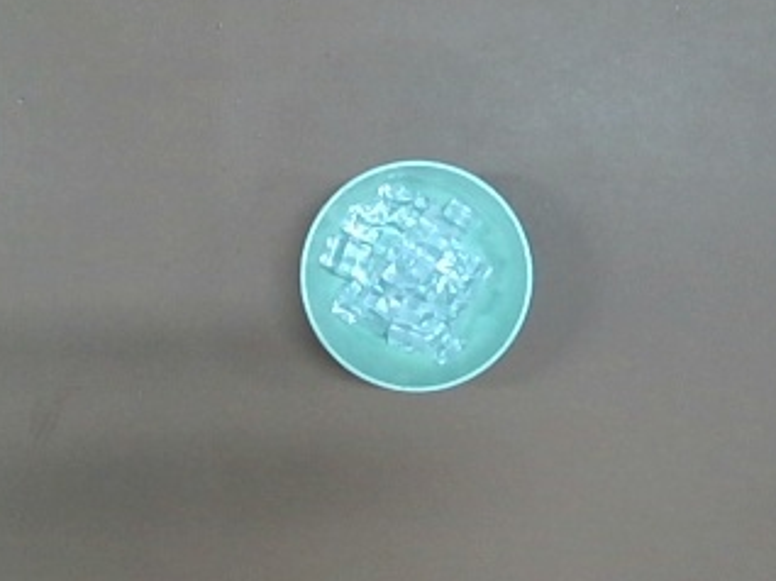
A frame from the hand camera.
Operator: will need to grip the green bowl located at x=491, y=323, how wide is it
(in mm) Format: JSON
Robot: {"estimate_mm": 137}
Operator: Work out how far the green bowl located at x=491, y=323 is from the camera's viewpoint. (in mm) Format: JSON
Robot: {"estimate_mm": 570}
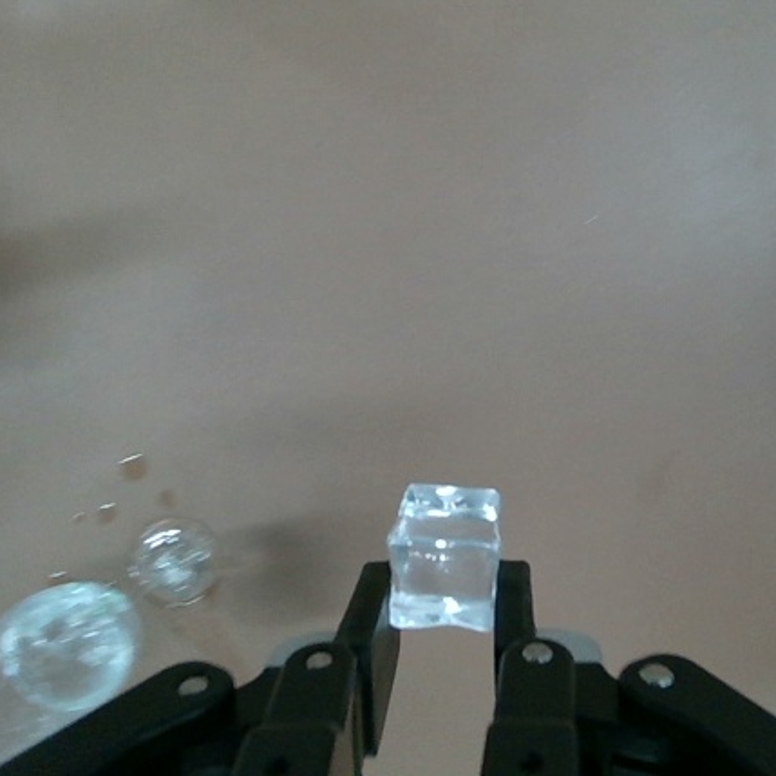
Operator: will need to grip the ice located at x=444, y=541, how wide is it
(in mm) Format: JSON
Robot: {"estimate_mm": 23}
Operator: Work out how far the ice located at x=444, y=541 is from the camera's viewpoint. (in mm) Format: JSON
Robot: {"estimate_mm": 154}
